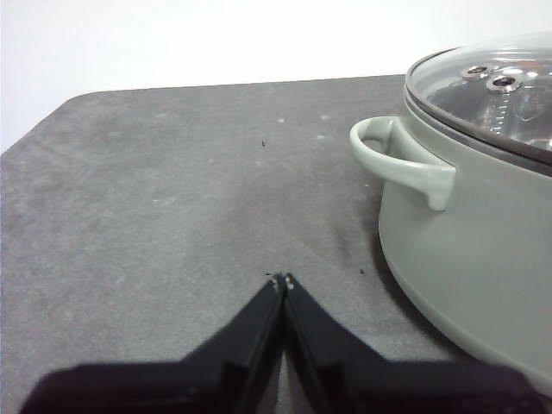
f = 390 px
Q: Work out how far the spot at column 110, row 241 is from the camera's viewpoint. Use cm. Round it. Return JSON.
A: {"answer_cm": 35}
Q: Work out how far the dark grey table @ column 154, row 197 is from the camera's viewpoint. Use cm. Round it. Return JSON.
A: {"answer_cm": 41}
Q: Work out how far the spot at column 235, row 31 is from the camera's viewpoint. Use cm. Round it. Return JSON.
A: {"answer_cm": 70}
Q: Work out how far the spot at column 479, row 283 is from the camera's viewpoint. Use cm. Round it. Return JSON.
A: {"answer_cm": 19}
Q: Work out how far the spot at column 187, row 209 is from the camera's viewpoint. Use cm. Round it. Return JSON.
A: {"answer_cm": 39}
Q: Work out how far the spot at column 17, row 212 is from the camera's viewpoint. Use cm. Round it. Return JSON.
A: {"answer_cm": 40}
